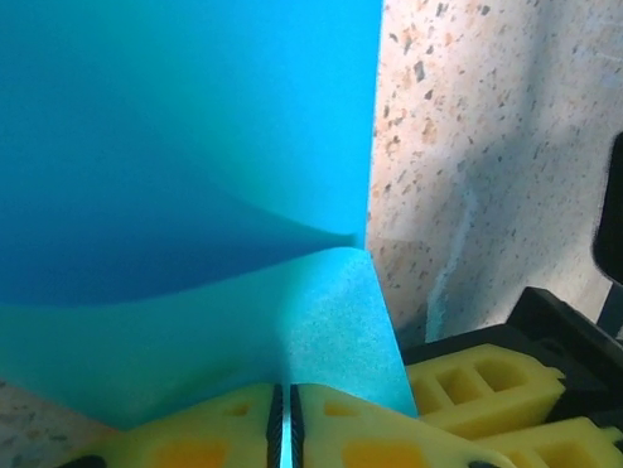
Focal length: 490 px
Could you tell me how far apart pixel (x=338, y=413) and pixel (x=304, y=439) really are? Tell me briefly.
Answer: Around 0.7 centimeters.
What's the depth of pixel (x=230, y=231) in this frame? Tell me briefly.
Answer: I'd say 7.1 centimeters.
Less than 14 centimeters from the camera: is that where pixel (x=291, y=310) is? Write 1 for yes and 0 for no.
Answer: 1
How far into the scene is pixel (x=240, y=76), counting from the camera? Tell me briefly.
Answer: Maybe 6.4 centimeters.
Tell me the distance between the camera and pixel (x=135, y=163). Tell me briefly.
Answer: Approximately 5.7 centimeters.
Depth of pixel (x=338, y=413) from the viewer? Tell me briefly.
Answer: 7.7 centimeters or so.
Given 3 centimeters, is pixel (x=34, y=381) nearer the camera than that? Write 1 for yes and 0 for no.
Answer: 0
